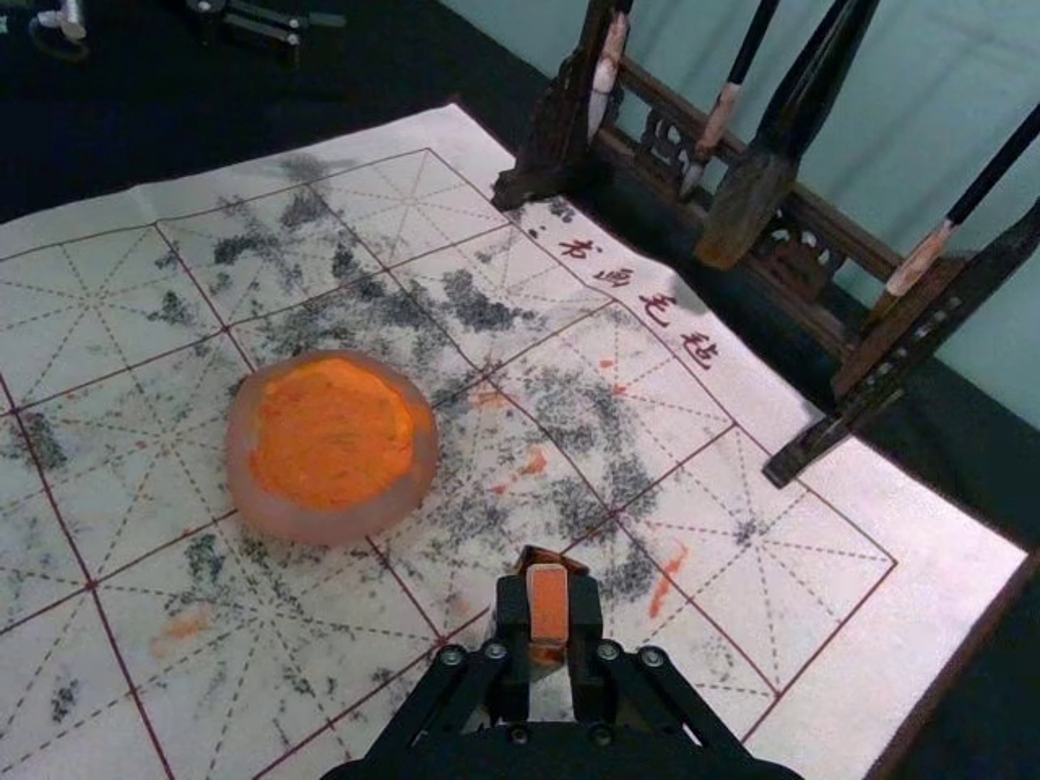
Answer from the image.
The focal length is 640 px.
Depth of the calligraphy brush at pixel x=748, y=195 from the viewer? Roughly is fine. 301 millimeters.
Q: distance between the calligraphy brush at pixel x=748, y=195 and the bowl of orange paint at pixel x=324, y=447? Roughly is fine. 228 millimeters.
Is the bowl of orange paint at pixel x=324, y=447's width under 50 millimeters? No.
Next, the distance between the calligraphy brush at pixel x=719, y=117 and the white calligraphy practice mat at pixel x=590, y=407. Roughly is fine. 158 millimeters.
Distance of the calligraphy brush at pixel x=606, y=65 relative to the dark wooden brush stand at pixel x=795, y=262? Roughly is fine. 154 millimeters.
